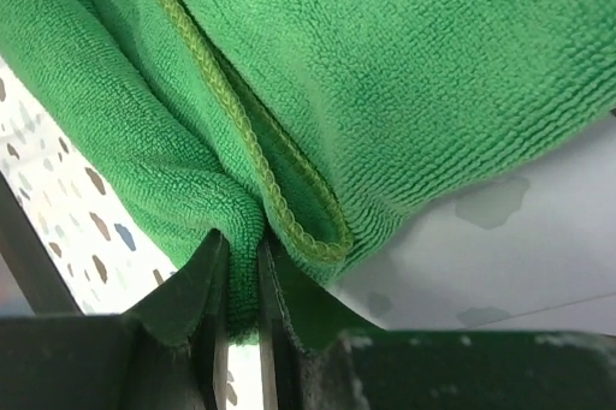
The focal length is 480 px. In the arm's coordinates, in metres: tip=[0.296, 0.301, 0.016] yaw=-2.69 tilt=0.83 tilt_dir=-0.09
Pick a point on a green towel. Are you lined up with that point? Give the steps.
Green towel: at (309, 60)
Where the gripper would land, going straight down: (252, 233)
Offset right in the picture ≈ 0.021 m
Offset up in the picture ≈ 0.060 m
Picture right, in the arm's axes = (cos(yaw), sin(yaw)) = (cos(-2.69), sin(-2.69)) = (-0.900, -0.436)
Picture up, in the arm's axes = (-sin(yaw), cos(yaw)) = (0.436, -0.900)
Move = offset right × picture right + offset up × picture up = 0.021 × (-0.900, -0.436) + 0.060 × (0.436, -0.900) = (0.007, -0.063) m
Target = tip + move = (0.296, 0.301) + (0.007, -0.063) = (0.303, 0.238) m
Distance to move = √(0.007² + (-0.063)²) = 0.063 m
Lined up (within 0.02 m)? 0.063 ≥ 0.02, so no
